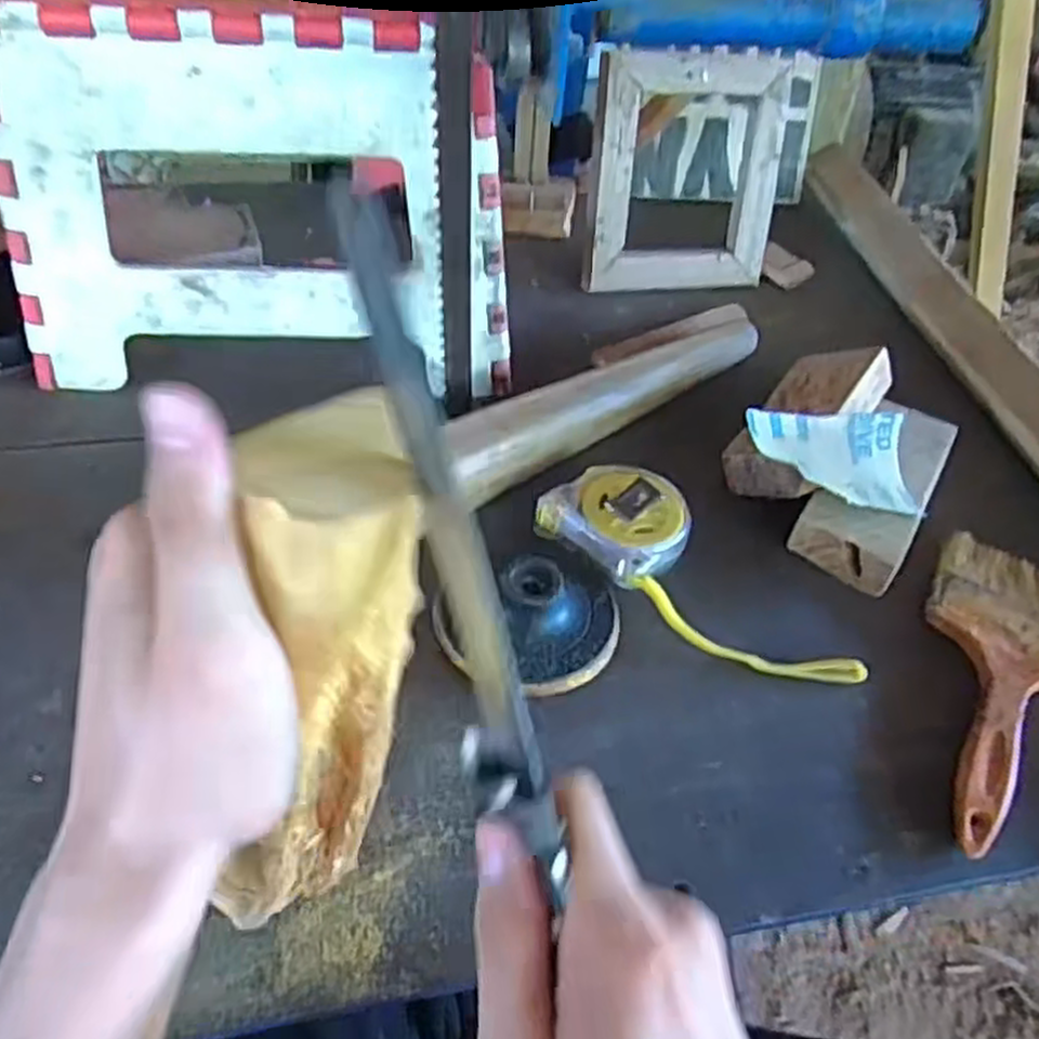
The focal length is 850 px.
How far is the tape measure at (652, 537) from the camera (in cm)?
44.2
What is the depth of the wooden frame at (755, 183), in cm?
62.1
